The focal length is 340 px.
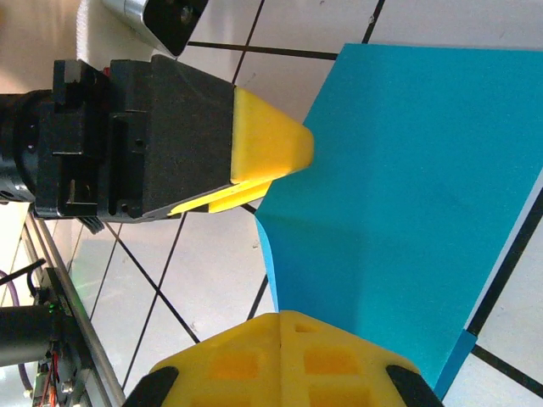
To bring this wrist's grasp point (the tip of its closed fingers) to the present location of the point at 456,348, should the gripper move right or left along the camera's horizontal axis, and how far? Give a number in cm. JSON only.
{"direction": "right", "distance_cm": 6.7}

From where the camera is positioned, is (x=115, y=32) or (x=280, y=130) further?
(x=115, y=32)

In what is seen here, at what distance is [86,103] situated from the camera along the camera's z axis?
0.13 meters

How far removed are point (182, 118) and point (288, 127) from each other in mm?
40

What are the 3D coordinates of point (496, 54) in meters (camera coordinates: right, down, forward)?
(0.087, -0.059, 0.127)

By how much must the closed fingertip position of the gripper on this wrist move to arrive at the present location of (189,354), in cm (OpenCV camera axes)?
(-1.9, -0.4, -2.4)

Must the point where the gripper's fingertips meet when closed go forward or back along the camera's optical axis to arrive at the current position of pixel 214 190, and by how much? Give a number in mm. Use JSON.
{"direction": "forward", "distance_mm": 27}

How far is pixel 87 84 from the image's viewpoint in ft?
0.41

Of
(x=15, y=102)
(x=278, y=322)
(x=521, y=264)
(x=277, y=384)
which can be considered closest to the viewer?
(x=277, y=384)

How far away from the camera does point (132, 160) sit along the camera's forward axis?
0.13 meters

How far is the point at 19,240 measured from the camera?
2.042ft

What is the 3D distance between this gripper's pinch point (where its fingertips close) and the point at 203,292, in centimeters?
15.0

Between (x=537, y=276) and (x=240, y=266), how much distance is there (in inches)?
5.84

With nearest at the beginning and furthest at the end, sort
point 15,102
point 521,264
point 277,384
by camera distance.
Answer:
point 277,384 → point 521,264 → point 15,102

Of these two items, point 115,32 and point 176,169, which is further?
point 115,32

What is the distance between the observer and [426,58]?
0.14 m

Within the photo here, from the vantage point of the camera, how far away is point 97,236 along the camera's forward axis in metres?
0.37

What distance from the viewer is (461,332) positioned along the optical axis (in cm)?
12.2

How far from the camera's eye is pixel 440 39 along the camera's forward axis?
147mm

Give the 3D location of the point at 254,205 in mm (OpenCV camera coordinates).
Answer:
(-11, -1, 210)

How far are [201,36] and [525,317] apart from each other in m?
0.29

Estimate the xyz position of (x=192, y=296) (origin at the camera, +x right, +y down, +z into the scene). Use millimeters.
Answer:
(-57, 64, 240)

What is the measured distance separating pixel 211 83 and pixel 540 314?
0.450 feet

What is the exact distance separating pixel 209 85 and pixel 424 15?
10.9 cm

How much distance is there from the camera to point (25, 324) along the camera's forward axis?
0.36 m

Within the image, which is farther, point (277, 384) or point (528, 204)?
point (528, 204)

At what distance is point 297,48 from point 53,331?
1.278ft
